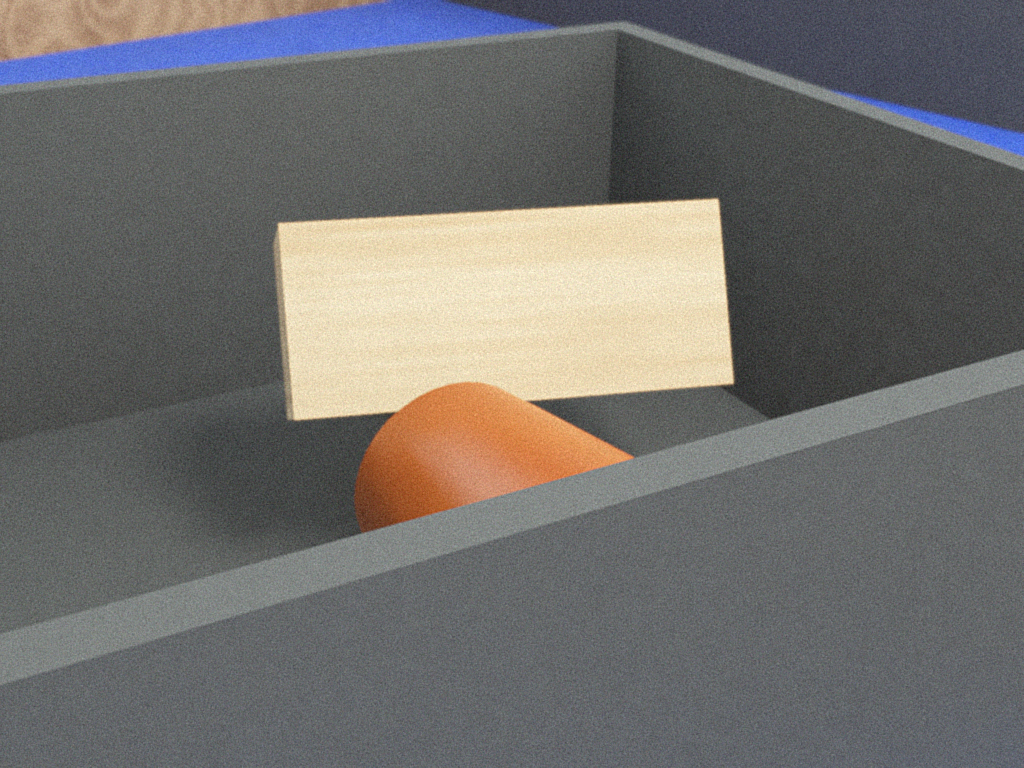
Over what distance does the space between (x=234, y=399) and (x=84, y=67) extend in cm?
53.5

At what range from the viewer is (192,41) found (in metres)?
1.026

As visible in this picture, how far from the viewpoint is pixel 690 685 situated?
24.1 cm

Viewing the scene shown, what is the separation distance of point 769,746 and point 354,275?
17.0 centimetres

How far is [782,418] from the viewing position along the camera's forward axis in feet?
0.792

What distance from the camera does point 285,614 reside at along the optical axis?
19.0 cm

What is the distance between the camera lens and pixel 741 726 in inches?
9.99

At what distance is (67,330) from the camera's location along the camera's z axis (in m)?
0.464

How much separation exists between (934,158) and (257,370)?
24.7cm

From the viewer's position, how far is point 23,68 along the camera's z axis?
3.086ft

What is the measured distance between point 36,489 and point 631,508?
0.922 feet

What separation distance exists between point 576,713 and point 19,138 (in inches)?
11.47

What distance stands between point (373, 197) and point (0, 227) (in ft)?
0.426

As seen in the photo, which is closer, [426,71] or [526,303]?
[526,303]

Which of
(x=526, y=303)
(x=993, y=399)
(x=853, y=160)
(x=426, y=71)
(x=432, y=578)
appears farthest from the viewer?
(x=426, y=71)

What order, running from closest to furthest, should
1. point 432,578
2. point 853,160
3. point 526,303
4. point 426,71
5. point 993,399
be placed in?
point 432,578
point 993,399
point 526,303
point 853,160
point 426,71

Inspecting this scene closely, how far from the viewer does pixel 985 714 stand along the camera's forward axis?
0.296 m

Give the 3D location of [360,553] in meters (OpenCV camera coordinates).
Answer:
(-0.022, 0.024, 0.200)

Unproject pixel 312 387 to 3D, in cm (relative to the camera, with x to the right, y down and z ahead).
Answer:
(-5.3, 0.1, 36.5)

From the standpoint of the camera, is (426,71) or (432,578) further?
(426,71)

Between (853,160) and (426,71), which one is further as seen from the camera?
(426,71)

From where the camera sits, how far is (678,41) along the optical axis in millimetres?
511

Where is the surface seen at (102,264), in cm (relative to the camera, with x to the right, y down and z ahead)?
(-13.6, -4.0, 46.1)
